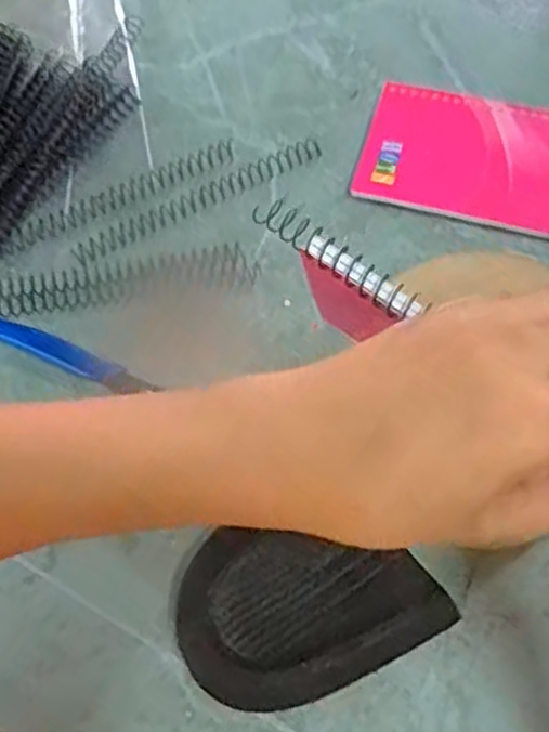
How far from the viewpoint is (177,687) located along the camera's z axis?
354 millimetres

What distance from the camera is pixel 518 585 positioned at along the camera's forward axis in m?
0.346

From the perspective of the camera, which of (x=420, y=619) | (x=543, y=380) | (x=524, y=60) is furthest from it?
(x=524, y=60)

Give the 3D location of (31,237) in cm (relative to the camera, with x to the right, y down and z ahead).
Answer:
(-13.9, -7.4, 43.8)

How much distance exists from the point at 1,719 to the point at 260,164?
1.047 feet

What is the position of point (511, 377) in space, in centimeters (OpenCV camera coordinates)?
(6.2, 0.3, 20.2)

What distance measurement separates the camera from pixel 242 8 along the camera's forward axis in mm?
501

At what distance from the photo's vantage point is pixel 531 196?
416 millimetres

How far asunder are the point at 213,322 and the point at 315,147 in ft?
0.417

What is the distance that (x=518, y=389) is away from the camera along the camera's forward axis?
0.661 feet

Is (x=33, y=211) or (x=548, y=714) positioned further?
(x=33, y=211)

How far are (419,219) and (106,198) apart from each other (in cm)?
18.1

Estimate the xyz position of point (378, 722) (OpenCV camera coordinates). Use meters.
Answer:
(0.046, 0.156, 0.342)

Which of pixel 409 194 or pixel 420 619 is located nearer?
pixel 420 619

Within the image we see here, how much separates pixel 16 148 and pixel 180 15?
0.149 m

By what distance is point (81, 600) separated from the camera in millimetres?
375

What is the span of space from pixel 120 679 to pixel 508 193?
1.040 ft

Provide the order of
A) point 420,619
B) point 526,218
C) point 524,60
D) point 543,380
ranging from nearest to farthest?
point 543,380 < point 420,619 < point 526,218 < point 524,60

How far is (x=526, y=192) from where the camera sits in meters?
0.417

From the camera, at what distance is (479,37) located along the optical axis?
48.0 cm

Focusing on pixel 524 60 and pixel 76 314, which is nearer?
pixel 76 314

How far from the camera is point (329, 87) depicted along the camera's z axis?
1.552ft

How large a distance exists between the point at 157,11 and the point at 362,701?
17.17 inches
